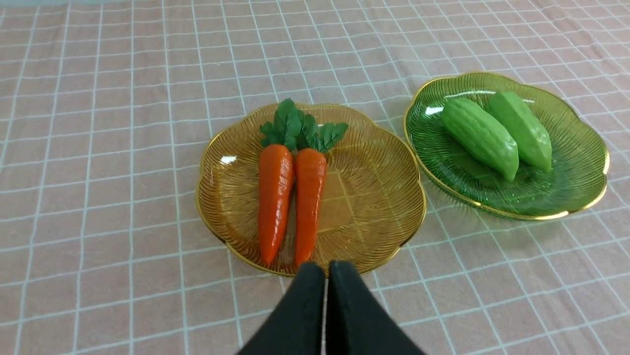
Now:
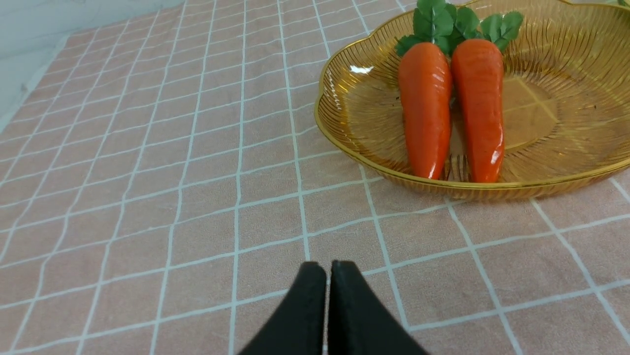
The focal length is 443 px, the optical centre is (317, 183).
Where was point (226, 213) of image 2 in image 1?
[122, 266]
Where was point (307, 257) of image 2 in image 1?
[183, 307]
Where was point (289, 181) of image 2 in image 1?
[172, 240]
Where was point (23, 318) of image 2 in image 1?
out of view
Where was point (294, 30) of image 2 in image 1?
[179, 76]
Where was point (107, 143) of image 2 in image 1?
[4, 177]
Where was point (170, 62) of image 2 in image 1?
[58, 87]
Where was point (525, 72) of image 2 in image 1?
[343, 167]
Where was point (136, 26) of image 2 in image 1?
[15, 25]
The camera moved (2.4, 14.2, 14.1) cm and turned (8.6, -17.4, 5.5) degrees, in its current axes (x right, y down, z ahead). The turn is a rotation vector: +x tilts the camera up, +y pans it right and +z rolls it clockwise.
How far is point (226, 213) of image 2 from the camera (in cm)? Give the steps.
Match in image 1: (122, 266)
Lens distortion: small
With the camera's turn undone = (122, 266) rotated by (-8.6, 17.4, -5.5) degrees = (274, 340)
Parallax in y = 340 - 213 = 127 px
Pixels from centre = 340 - 183 = 157 px
Depth = (focal length × move down - pixels from centre × move ahead) / parallax = (443 × 14.2 - 157 × 14.1) / 127 = (6290.6 - 2213.7) / 127 = 4076.9 / 127 = 32.1 cm
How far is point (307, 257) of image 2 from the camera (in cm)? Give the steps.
Match in image 1: (183, 307)
Lens distortion: small
With the camera's turn undone = (183, 307) rotated by (-8.6, 17.4, -5.5) degrees = (334, 382)
Parallax in y = 382 - 257 = 125 px
Pixels from centre = 382 - 183 = 199 px
Depth = (focal length × move down - pixels from centre × move ahead) / parallax = (443 × 14.2 - 199 × 14.1) / 125 = (6290.6 - 2805.9) / 125 = 3484.7 / 125 = 27.9 cm
